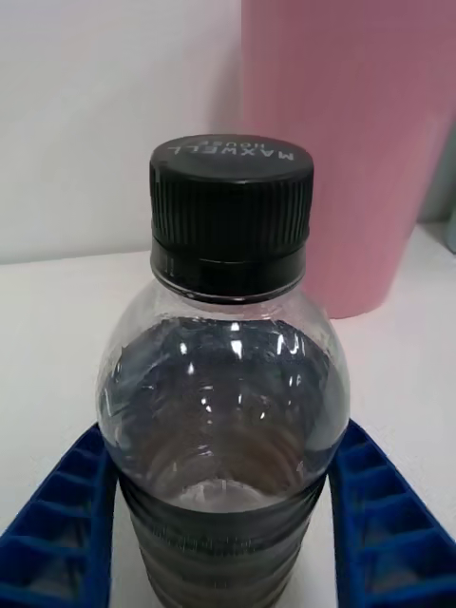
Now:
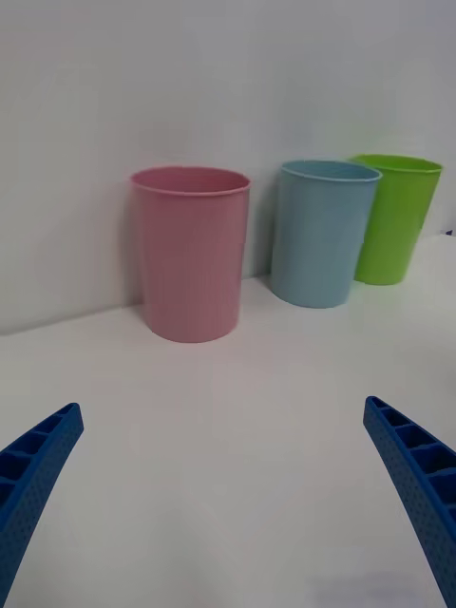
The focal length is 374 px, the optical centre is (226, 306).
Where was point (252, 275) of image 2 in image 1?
[414, 220]
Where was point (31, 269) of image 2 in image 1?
[73, 164]
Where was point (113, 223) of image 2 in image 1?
[204, 97]
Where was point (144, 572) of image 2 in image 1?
out of view
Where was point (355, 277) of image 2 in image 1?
out of view
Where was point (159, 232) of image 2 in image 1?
[280, 88]
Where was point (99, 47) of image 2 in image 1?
out of view
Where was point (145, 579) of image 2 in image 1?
out of view
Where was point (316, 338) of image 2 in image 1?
out of view
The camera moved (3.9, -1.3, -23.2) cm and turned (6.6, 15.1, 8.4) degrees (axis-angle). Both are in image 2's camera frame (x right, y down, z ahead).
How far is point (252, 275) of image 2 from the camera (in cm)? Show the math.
In image 1: (414, 220)
Lens distortion: small
Corrected for the turn = (414, 220) rotated by (-6.6, -15.1, -8.4) degrees = (291, 253)
Parallax in x = 291 - 252 = 39 px
Pixels from centre = 291 - 226 = 65 px
Depth = (focal length * move right - pixels from centre * move ahead) / parallax = (374 * 3.9 - 65 * (-23.2)) / 39 = (1458.6 - (-1508)) / 39 = 2966.6 / 39 = 76.1 cm
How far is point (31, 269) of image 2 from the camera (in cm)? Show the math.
In image 1: (73, 164)
Lens distortion: small
Corrected for the turn = (73, 164) rotated by (-6.6, -15.1, -8.4) degrees = (-70, 227)
Parallax in x = -70 - 31 = -101 px
Pixels from centre = -70 - 226 = -296 px
Depth = (focal length * move right - pixels from centre * move ahead) / parallax = (374 * 3.9 - (-296) * (-23.2)) / (-101) = (1458.6 - 6867.2) / (-101) = -5408.6 / (-101) = 53.6 cm
